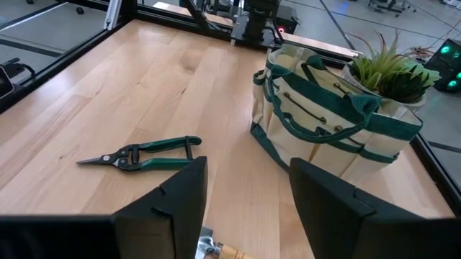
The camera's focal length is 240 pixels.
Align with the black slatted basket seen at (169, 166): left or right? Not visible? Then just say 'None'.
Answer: None
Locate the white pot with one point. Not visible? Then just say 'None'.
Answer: (388, 68)
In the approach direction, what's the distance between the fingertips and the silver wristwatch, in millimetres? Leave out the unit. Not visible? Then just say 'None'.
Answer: None
